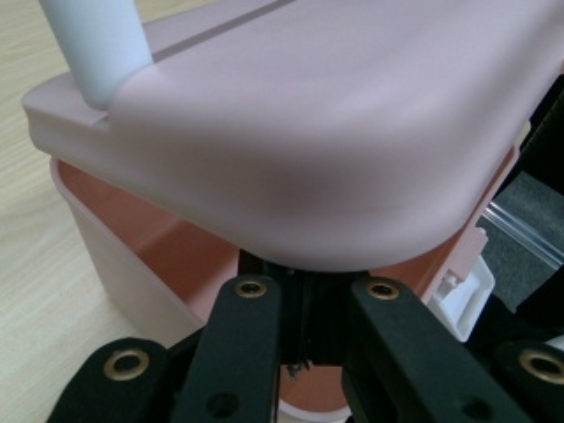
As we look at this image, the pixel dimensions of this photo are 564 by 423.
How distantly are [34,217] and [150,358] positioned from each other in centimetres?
26.1

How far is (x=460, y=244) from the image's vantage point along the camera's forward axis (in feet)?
0.580

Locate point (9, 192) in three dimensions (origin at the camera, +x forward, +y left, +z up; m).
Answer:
(0.272, 0.202, 0.014)

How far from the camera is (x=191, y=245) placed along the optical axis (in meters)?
0.284

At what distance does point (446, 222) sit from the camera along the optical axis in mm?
76

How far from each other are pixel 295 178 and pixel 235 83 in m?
0.024

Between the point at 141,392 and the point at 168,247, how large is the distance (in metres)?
0.234

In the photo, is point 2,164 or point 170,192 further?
point 2,164

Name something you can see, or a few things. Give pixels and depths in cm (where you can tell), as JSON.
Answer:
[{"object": "lid", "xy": [312, 113], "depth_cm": 6.5}, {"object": "open box", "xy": [127, 256]}]

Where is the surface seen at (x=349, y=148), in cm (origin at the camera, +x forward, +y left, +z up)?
(6.4, -1.1, 1.0)

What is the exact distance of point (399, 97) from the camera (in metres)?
0.068

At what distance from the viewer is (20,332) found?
22.4 centimetres

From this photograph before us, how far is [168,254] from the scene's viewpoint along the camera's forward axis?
0.275m

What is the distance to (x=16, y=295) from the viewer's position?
23.5 centimetres

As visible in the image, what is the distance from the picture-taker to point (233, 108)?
0.231 feet

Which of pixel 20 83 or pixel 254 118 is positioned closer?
pixel 254 118

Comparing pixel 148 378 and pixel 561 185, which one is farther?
pixel 561 185

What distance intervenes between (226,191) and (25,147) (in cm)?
29.9
